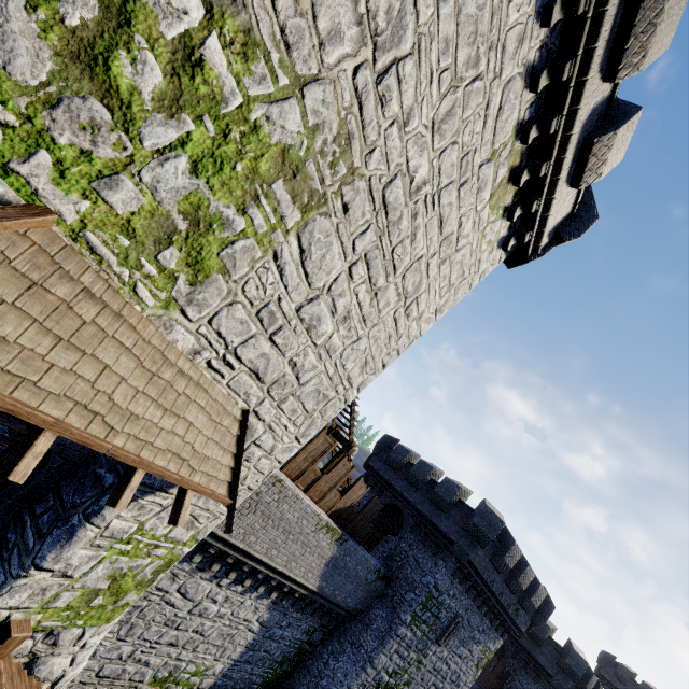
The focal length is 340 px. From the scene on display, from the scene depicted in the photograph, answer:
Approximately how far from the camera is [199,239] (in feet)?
13.7

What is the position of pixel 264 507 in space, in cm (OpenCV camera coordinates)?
(-276, 561, 1184)

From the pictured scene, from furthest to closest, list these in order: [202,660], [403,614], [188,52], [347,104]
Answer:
[403,614] → [202,660] → [347,104] → [188,52]

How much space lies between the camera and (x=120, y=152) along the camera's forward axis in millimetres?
3266

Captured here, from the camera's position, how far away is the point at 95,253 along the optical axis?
3.56 meters

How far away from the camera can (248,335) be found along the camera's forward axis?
5.49 meters

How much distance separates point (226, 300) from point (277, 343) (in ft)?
4.53

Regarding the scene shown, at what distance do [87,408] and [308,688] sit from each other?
20961mm

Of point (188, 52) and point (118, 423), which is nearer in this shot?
point (188, 52)

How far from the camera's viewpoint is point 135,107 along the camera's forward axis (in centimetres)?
317

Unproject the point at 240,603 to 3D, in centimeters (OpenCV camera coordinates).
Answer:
(-413, 1029, 1369)

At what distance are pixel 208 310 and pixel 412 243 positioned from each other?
432cm

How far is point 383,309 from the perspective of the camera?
766cm

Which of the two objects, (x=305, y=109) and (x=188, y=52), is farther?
(x=305, y=109)

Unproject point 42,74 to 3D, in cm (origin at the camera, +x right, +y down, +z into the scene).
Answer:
(-237, -212, 271)

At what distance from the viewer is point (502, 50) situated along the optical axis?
19.1 ft

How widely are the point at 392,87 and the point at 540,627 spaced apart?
132ft

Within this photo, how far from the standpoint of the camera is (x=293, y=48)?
12.3 ft

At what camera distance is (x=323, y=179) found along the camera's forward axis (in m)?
4.88

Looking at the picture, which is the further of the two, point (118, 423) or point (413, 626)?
point (413, 626)

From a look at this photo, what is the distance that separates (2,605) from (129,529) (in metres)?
1.65

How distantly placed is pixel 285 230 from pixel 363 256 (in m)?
1.81

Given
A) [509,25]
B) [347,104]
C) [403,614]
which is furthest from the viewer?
[403,614]
